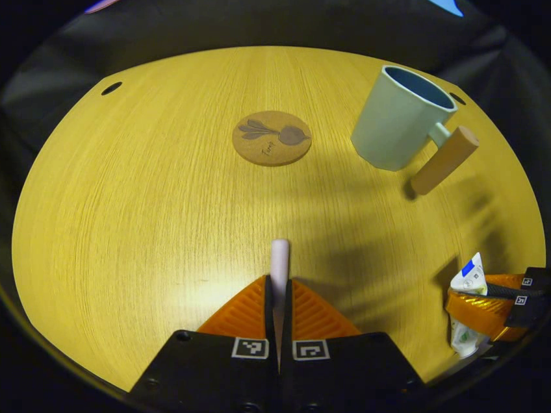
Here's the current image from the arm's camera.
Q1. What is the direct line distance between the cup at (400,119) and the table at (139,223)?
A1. 24.6 cm

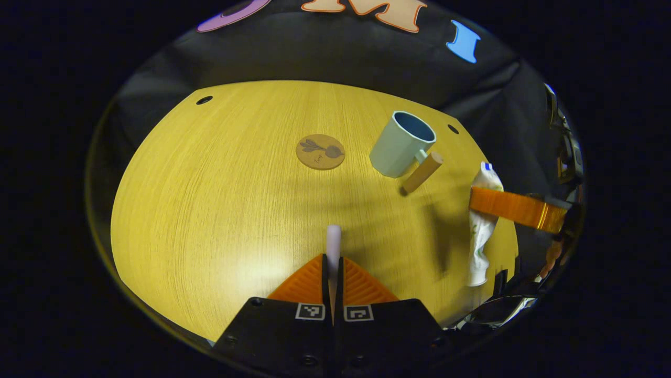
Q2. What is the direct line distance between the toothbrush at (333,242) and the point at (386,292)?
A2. 6.5 cm

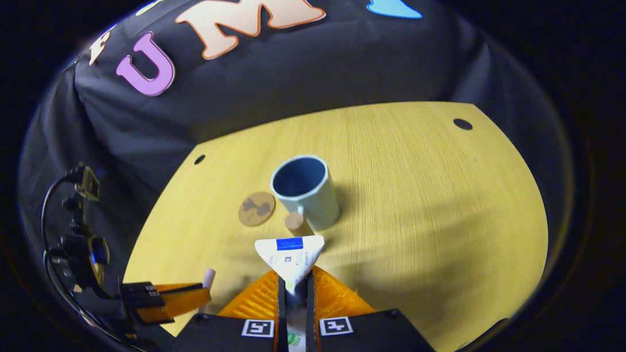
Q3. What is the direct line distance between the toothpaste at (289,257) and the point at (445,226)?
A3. 21.9 cm

